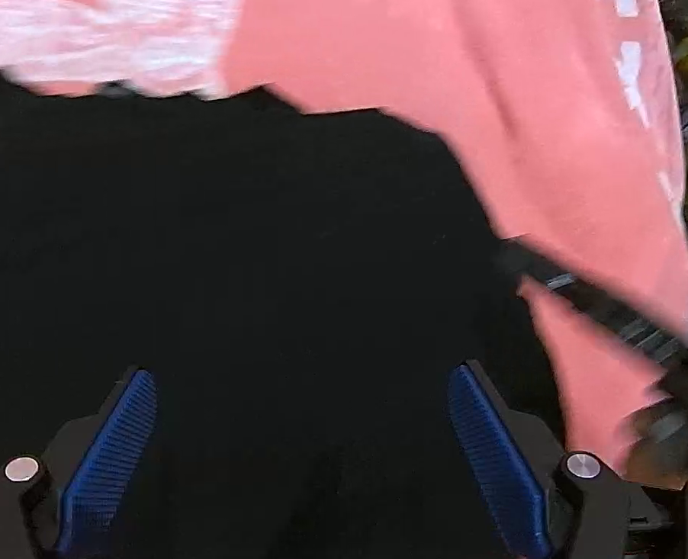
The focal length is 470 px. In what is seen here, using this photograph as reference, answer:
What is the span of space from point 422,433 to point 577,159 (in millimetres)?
323

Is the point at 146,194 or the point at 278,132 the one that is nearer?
the point at 146,194

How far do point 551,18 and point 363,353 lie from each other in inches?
17.01

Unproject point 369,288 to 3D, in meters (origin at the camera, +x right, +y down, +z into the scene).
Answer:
(0.011, 0.004, 0.211)

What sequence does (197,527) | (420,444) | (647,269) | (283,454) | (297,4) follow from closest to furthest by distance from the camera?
(197,527)
(283,454)
(420,444)
(297,4)
(647,269)

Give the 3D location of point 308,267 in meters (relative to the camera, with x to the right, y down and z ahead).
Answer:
(-0.015, -0.005, 0.200)

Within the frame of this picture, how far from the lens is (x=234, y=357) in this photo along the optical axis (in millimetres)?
173

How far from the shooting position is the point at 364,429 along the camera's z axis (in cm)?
18.9

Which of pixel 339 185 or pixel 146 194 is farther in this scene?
pixel 339 185

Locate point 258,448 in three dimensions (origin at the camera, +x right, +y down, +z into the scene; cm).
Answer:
(-3.1, 6.4, 16.7)

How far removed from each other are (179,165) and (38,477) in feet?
0.492

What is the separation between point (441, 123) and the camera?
0.345m

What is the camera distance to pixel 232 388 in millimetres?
170

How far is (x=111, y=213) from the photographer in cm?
16.7

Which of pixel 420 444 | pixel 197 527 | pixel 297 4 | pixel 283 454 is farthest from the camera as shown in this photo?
pixel 297 4

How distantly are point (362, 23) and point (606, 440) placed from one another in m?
0.385

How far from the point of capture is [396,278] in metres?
0.219

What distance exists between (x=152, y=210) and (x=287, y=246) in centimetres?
5.9

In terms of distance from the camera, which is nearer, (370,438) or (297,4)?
(370,438)

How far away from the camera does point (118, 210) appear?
0.555 feet

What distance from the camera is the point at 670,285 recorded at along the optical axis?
38.8cm

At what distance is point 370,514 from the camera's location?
0.585 feet

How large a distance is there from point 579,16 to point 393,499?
1.688 ft
